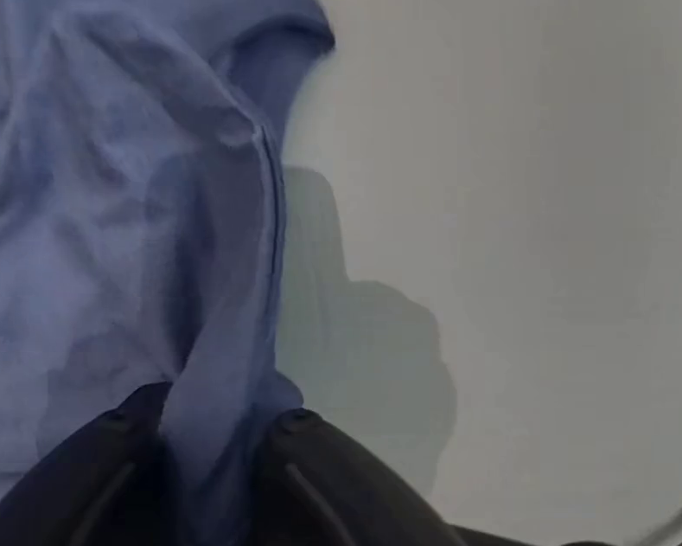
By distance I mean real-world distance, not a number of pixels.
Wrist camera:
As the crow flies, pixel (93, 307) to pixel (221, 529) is 3.5 inches.
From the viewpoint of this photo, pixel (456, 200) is 7.4 inches away.
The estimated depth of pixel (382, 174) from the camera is 7.2 inches.
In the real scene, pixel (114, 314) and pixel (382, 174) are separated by 4.3 inches, point to point.
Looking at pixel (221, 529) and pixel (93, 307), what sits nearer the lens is pixel (221, 529).
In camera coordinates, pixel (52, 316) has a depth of 5.8 inches.
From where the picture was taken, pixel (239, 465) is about 3.8 inches away.
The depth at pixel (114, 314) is 5.9 inches.
